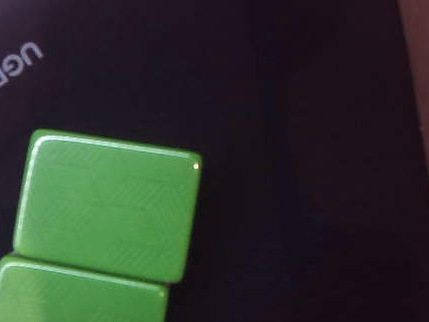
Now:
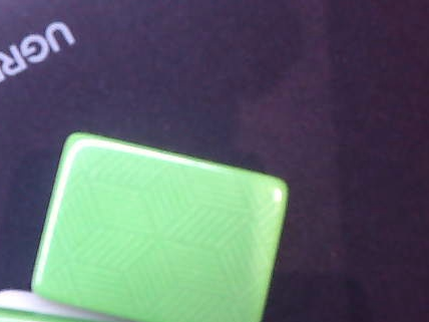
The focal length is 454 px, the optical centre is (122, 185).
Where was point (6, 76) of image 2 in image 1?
out of view
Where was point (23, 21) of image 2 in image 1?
[3, 44]
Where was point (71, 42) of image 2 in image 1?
[40, 56]
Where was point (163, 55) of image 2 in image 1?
[114, 58]
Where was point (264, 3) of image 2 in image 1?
[194, 4]
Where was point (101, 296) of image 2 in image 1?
[59, 249]
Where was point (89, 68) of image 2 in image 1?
[56, 76]
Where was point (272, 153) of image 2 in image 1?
[210, 130]
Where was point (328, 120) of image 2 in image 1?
[256, 97]
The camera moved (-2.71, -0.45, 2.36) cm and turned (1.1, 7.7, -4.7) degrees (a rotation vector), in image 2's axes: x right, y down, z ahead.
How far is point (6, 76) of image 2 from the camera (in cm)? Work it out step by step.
In image 1: out of view, so can't triangulate
Depth ≈ 10.8 cm
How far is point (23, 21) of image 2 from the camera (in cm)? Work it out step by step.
In image 1: (3, 44)
Lens distortion: small
With the camera's turn undone = (3, 44) rotated by (-1.1, -7.7, 4.7) degrees = (-52, 35)
Parallax in x = -52 − 23 = -75 px
Pixels from centre = -52 − 122 = -174 px
Depth = (focal length × move right − pixels from centre × move ahead) ÷ parallax = (454 × (-2.71) − (-174) × 2.36) ÷ (-75) = (-1230.34 − (-410.64)) ÷ (-75) = -819.7 ÷ (-75) = 10.9 cm
